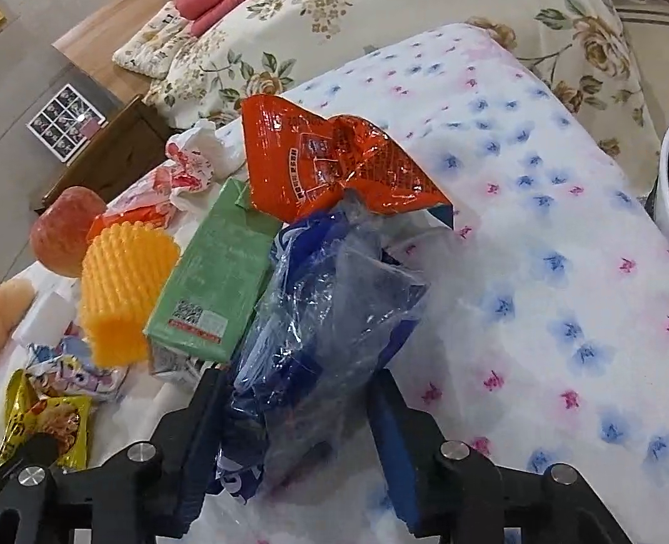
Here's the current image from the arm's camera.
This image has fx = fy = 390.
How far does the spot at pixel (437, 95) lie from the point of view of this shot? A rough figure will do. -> About 22cm from the camera.
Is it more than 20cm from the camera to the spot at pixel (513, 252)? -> No.
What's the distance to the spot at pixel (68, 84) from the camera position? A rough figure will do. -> Looks like 111cm.
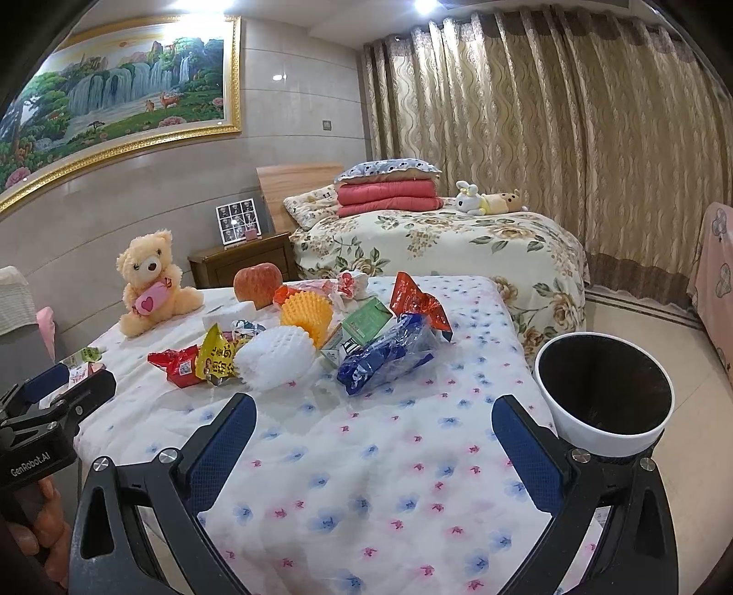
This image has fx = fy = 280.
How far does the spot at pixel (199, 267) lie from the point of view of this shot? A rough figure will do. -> About 127cm from the camera.
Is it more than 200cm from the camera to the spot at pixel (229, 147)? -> No.
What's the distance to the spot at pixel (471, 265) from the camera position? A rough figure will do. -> Looks like 96cm.
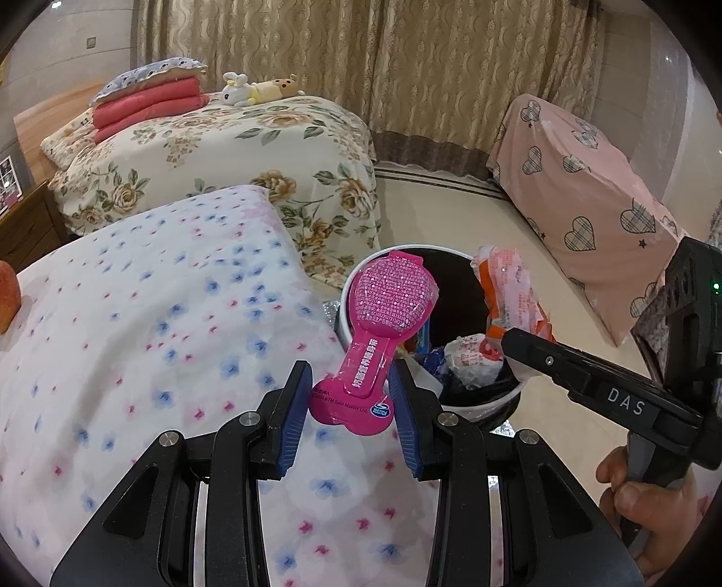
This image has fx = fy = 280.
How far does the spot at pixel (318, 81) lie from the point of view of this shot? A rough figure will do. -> About 142cm from the camera.
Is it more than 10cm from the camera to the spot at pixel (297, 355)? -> Yes.
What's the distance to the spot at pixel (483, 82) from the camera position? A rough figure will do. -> Looks like 131cm.
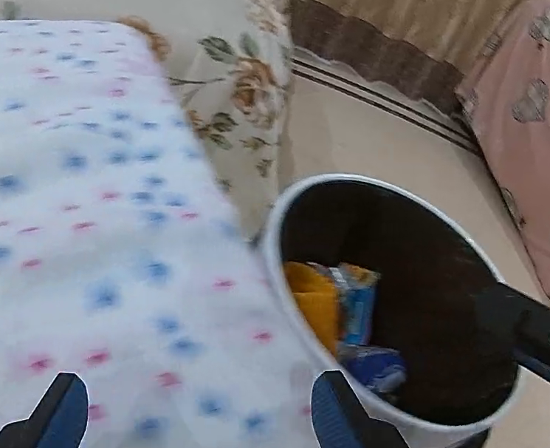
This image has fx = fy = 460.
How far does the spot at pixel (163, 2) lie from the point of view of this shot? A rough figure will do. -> About 74cm from the camera.
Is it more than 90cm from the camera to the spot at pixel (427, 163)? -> Yes.
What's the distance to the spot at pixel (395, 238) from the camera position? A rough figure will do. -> Looks like 37cm.
